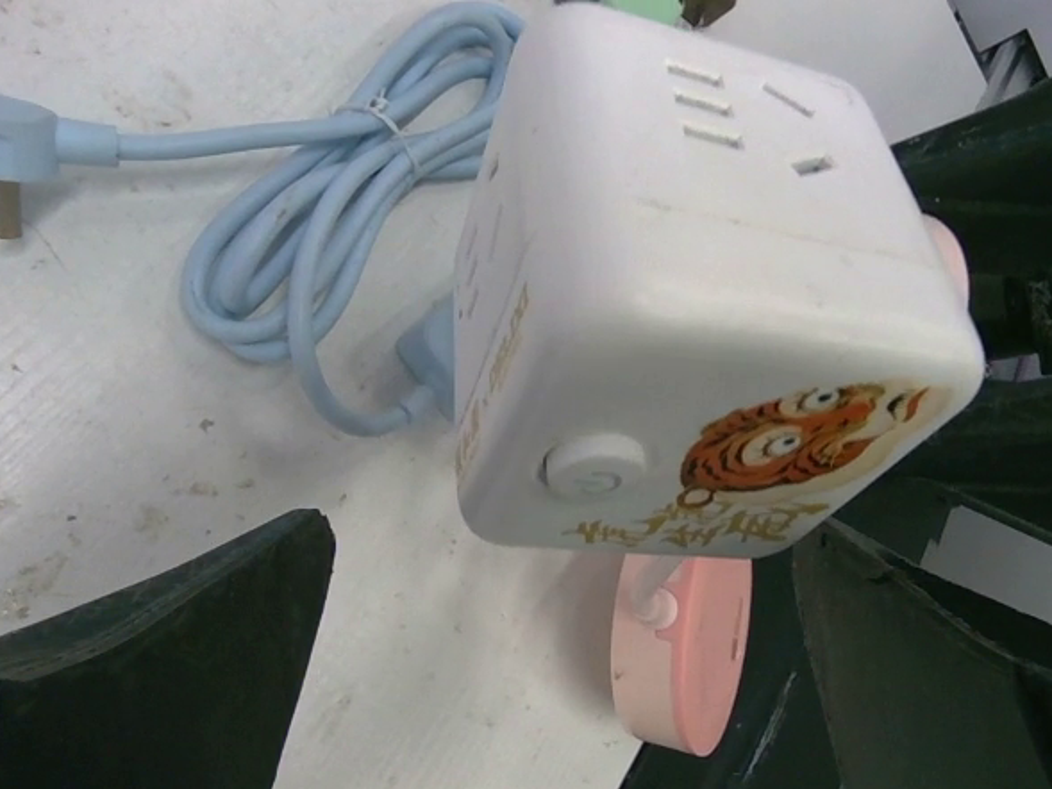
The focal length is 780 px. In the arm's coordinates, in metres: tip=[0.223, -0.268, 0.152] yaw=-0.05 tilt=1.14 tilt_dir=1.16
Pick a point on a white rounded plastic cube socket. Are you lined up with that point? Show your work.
White rounded plastic cube socket: at (718, 340)
Spot straight below the gripper: (558, 525)
Error right in the image: about -0.030 m (as if seen from straight overhead; perspective puts the point's pixel right of the landing spot)
Error up in the image: about 0.018 m
Image right, in the arm's axes = (cos(yaw), sin(yaw)) = (cos(-0.05), sin(-0.05)) = (0.999, -0.050)
Image up, in the arm's axes = (-sin(yaw), cos(yaw)) = (0.050, 0.999)
Move = error right * image right + error up * image up = -0.030 * (0.999, -0.050) + 0.018 * (0.050, 0.999) = (-0.029, 0.019) m
Target = tip + move = (0.223, -0.268) + (-0.029, 0.019) = (0.194, -0.249) m
Length of the move = sqrt((-0.029)^2 + 0.019^2) = 0.035 m
Lined up (within 0.02 m)? 0.035 >= 0.02, so no
